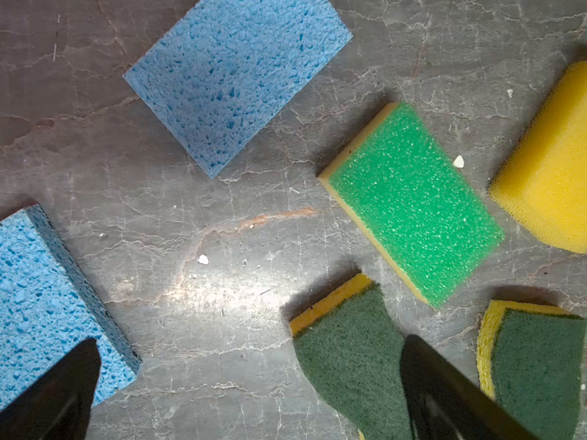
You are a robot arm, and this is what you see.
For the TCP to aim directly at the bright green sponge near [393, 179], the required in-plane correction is 9 cm to the right and 0 cm up.
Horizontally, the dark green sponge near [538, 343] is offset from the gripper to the right.
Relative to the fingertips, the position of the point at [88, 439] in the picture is lower.
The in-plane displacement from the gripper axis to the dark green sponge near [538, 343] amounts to 20 cm to the right and 10 cm down.
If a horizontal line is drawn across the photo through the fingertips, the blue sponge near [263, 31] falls above it.
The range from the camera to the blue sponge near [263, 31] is 18 cm.
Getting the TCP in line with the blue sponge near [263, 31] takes 1 cm to the right and 8 cm up.
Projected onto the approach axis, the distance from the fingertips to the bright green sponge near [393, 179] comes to 11 cm.
